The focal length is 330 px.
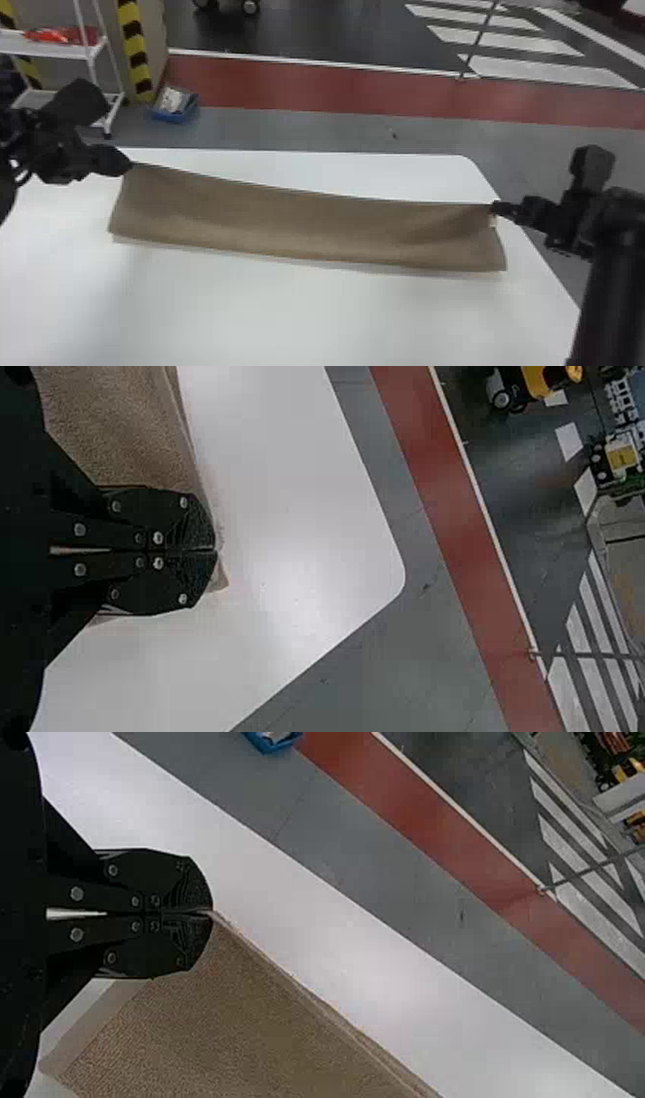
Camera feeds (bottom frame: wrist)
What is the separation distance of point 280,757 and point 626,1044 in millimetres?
3440

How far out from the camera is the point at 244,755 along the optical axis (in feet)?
5.32

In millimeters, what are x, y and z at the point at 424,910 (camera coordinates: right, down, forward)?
(593, -23, 1906)

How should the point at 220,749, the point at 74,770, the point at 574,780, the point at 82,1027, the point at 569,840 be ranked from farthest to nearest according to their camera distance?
the point at 574,780, the point at 569,840, the point at 220,749, the point at 74,770, the point at 82,1027

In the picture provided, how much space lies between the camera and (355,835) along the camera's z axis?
1.84 meters

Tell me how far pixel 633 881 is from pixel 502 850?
461.4 cm

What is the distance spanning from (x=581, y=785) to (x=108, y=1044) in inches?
334.20

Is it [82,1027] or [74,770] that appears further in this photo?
[74,770]

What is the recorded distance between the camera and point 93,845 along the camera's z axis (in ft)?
0.94

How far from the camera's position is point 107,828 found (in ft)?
0.98

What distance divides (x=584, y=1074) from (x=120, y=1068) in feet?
2.28

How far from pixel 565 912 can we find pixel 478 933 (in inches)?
69.46

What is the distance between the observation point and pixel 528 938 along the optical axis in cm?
251.1

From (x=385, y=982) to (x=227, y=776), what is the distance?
1.40m

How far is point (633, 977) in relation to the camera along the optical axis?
3.54 metres

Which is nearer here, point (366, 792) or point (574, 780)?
point (366, 792)

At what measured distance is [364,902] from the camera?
1.64m

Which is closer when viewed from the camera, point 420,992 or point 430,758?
point 420,992

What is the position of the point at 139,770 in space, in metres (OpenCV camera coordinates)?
(-0.189, -0.147, 0.336)

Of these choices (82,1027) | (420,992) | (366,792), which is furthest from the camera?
(366,792)

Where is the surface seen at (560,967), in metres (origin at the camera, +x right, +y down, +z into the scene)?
(1.913, 0.434, 2.624)

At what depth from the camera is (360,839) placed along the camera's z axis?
185.2 centimetres

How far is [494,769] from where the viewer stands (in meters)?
3.94
